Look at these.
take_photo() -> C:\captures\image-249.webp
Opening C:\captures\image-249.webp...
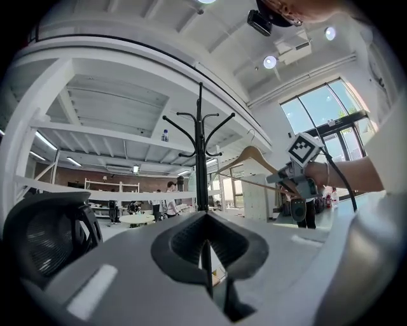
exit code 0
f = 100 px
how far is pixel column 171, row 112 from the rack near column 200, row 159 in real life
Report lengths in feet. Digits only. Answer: 5.4
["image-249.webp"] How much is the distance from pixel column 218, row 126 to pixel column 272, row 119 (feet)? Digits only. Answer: 14.0
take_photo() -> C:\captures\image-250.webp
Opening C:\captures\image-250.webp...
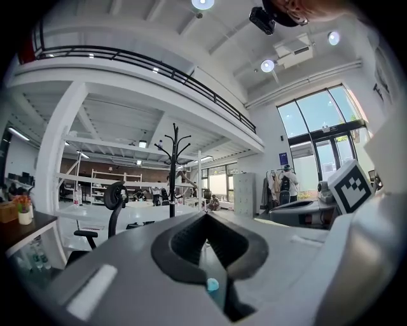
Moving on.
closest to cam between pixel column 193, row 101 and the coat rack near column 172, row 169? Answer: coat rack near column 172, row 169
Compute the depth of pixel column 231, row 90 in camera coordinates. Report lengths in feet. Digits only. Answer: 10.7
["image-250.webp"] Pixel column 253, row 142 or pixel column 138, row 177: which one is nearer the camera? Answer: pixel column 253, row 142
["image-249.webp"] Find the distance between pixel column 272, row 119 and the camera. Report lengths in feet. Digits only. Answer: 10.8
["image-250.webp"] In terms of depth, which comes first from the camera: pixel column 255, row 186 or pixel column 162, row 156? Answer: pixel column 162, row 156
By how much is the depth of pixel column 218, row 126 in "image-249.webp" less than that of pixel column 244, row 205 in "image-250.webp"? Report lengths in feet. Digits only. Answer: 10.3
